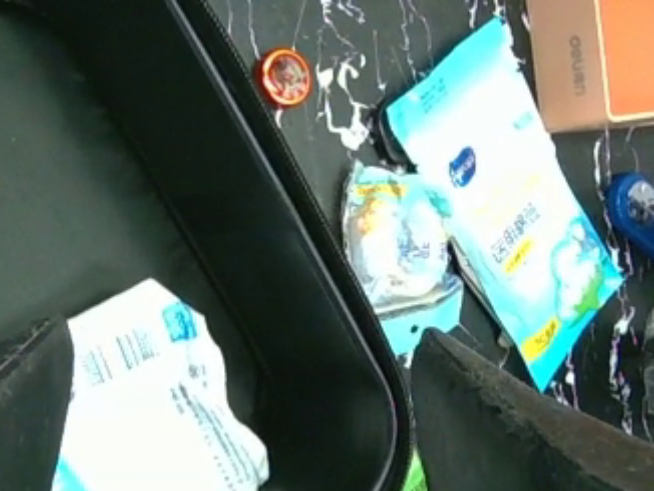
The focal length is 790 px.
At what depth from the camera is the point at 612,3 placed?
0.471 m

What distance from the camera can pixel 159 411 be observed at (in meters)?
0.274

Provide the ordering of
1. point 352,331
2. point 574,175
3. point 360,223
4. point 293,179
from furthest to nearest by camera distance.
1. point 574,175
2. point 360,223
3. point 352,331
4. point 293,179

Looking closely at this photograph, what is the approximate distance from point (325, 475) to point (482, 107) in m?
0.208

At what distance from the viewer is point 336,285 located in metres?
0.260

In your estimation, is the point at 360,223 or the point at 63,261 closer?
the point at 63,261

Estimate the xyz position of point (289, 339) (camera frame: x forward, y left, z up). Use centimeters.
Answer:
(29.7, 1.4, -3.6)

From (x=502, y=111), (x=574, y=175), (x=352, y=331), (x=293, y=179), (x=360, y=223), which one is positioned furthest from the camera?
(x=574, y=175)

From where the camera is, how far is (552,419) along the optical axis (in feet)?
0.331

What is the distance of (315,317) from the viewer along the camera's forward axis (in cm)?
27.5

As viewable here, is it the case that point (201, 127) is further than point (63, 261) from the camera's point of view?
No

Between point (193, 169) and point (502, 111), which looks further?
point (502, 111)

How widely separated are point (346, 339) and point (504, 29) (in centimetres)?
22.1

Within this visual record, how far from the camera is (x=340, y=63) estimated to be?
1.207ft

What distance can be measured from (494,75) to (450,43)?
0.028 meters

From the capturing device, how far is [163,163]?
289 mm

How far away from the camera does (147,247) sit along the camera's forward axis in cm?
30.1

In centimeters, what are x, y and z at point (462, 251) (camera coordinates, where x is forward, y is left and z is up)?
(39.9, -6.6, -0.3)

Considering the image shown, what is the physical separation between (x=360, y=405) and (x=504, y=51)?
0.220m

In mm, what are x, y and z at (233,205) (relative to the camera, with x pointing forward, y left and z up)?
(272, 33, 14)

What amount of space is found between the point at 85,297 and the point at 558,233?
0.259 meters

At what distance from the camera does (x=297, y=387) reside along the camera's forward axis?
31.1 centimetres
